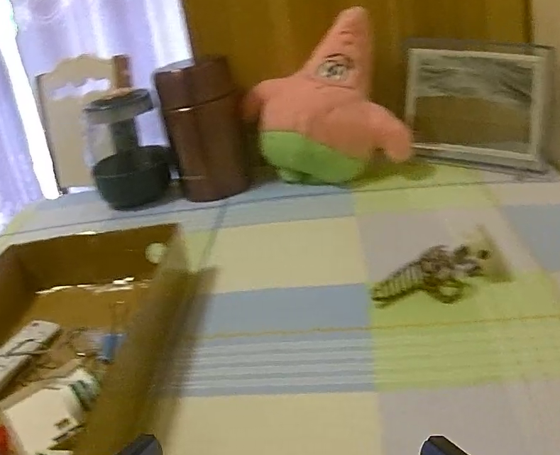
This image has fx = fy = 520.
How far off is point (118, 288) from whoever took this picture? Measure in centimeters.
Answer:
Depth: 55.2 cm.
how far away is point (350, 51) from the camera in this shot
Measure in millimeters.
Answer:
676 mm, roughly.
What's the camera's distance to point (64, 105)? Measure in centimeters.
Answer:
Maybe 144.5 cm.
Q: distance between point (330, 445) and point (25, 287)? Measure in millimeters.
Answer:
Looks like 418 mm.
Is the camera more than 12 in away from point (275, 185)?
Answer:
yep
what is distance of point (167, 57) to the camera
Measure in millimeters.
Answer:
1607 mm, roughly.
